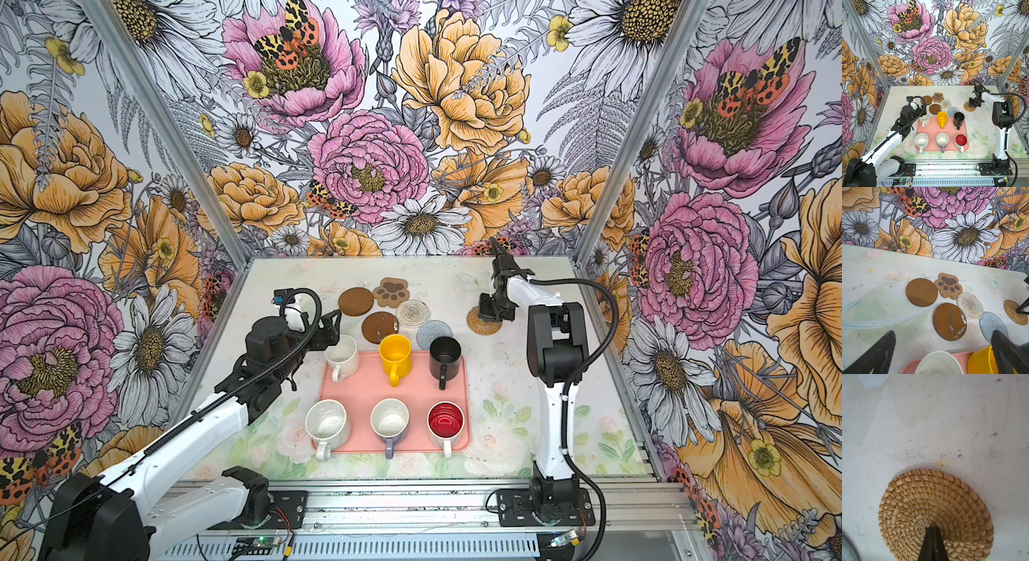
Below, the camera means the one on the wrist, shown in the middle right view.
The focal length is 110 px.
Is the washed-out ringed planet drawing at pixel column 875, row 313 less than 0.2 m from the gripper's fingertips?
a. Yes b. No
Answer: b
